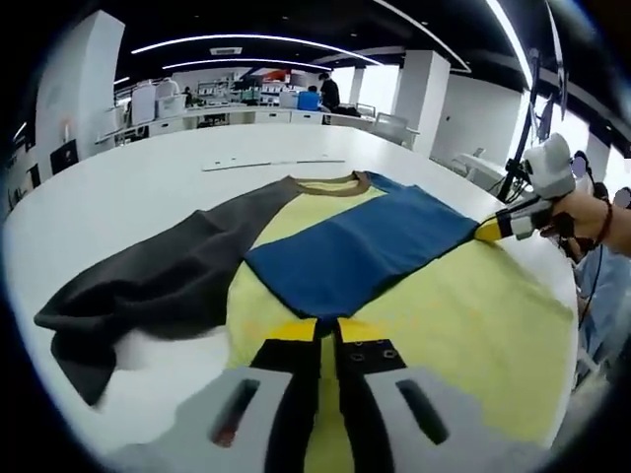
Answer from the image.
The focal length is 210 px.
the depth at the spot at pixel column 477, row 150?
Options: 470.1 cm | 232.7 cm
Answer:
232.7 cm
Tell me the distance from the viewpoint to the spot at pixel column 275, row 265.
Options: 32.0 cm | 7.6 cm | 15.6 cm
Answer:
15.6 cm
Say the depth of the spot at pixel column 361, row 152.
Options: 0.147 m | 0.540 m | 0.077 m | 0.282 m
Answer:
0.540 m
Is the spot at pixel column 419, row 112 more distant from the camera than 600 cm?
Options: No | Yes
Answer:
No
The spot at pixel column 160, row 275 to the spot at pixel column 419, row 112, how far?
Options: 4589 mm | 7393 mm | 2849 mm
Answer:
4589 mm
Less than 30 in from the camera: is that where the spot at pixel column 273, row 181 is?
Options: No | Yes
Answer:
Yes
